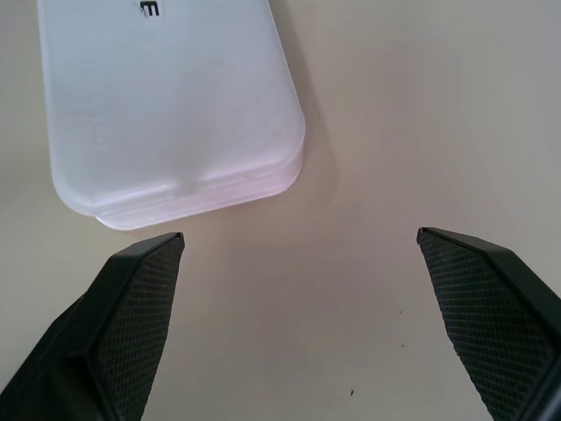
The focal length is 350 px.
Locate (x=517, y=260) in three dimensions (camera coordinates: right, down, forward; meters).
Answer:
(0.050, 0.011, 0.071)

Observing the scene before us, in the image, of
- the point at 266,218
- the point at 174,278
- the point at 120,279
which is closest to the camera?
the point at 120,279

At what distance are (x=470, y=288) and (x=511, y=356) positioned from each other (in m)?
0.016

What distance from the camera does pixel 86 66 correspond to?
0.388 feet

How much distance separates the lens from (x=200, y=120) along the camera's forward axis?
11.5cm

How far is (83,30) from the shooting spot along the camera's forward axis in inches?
4.80

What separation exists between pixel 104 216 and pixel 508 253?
4.48 inches

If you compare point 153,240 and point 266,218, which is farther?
point 266,218

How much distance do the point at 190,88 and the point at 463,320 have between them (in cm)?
10.6

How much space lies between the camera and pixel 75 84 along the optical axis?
0.116 meters

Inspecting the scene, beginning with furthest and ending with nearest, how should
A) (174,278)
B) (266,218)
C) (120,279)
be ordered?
(266,218) → (174,278) → (120,279)

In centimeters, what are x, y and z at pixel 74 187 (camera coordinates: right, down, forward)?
(-6.3, -0.7, 10.7)

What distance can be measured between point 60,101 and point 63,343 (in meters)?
0.091

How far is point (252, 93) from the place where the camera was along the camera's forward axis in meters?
0.118

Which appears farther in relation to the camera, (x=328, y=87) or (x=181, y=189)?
(x=328, y=87)

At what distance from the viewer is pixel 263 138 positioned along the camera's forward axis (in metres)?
0.114

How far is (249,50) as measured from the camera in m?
0.123

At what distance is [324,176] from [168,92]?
67 mm

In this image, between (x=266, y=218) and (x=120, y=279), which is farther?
(x=266, y=218)

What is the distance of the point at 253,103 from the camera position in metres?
0.117

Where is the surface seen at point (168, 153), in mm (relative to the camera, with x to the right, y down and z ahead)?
(-35, -19, 112)

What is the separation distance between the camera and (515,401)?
0.063m

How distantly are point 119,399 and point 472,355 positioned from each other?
0.240 feet
